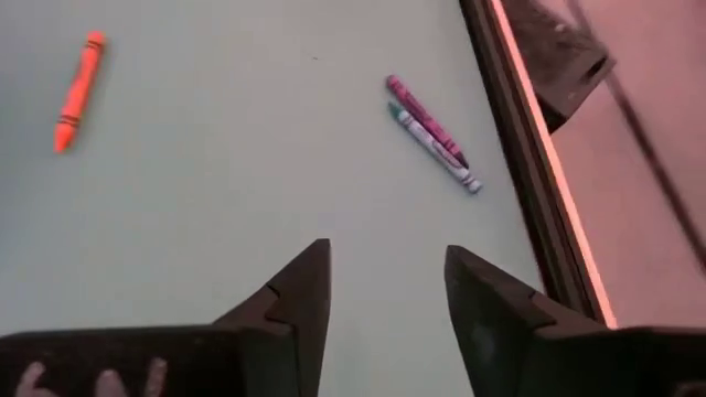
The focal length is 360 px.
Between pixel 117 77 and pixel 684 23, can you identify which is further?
pixel 684 23

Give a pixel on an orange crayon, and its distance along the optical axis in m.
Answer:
(75, 94), 0.224 m

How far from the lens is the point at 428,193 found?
9.54 inches

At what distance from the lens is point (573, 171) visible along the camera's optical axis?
1310 millimetres

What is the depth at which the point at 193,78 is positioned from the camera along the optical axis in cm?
25.3

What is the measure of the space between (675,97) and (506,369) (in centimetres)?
211.5

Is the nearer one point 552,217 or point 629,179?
point 552,217

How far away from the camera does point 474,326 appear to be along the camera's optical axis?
0.277 feet

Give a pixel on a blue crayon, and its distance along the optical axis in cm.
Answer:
(430, 142), 25.5 cm

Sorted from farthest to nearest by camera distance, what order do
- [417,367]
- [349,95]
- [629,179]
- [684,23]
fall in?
[684,23]
[629,179]
[349,95]
[417,367]

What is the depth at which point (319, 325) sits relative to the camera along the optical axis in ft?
0.287

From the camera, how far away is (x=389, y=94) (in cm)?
27.2

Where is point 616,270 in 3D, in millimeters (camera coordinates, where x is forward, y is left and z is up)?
(1167, -853, -233)

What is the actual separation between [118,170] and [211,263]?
0.277 ft

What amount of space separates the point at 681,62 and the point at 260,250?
228.5 cm

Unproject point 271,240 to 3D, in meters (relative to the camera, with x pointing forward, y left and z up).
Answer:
(0.213, 0.050, -0.024)

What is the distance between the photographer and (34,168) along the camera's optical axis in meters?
0.211

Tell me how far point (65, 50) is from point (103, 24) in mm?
32

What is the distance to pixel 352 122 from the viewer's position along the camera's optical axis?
0.843 ft
